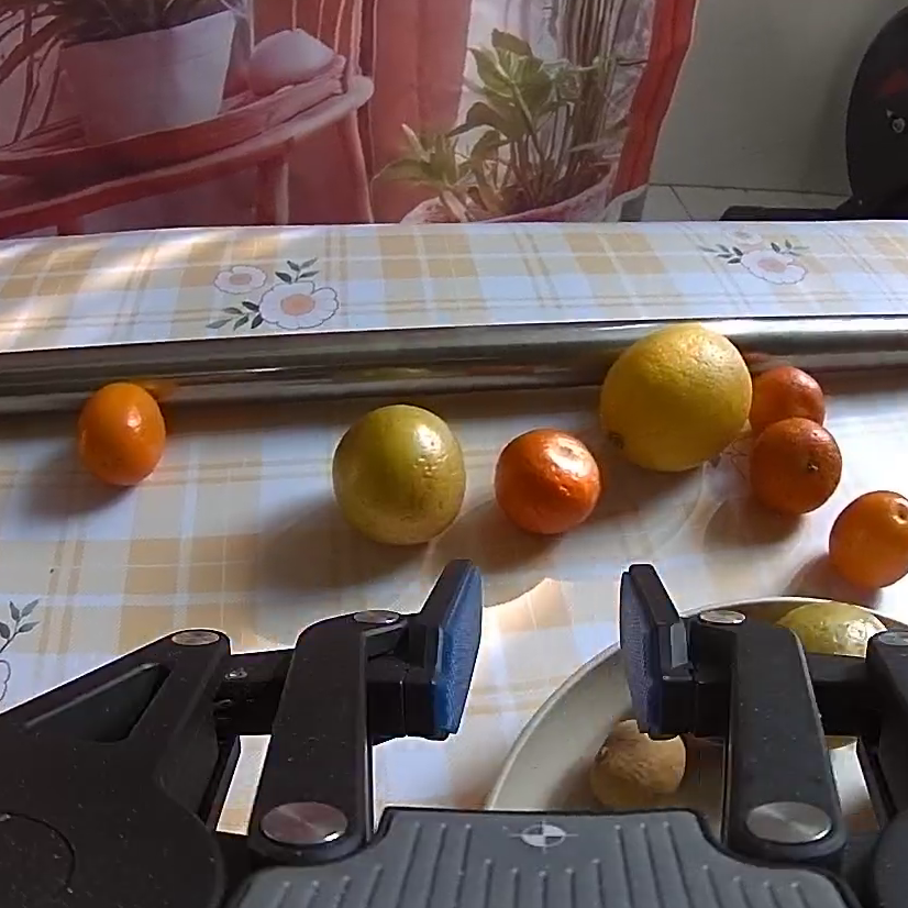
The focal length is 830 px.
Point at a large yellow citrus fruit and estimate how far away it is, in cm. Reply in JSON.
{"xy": [673, 403], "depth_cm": 30.4}
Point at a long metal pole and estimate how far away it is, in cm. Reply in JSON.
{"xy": [508, 354], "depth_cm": 33.9}
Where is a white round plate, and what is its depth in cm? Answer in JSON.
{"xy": [545, 771], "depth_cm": 21.3}
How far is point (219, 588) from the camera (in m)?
0.263
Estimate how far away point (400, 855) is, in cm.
5.7
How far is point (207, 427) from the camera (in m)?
0.317
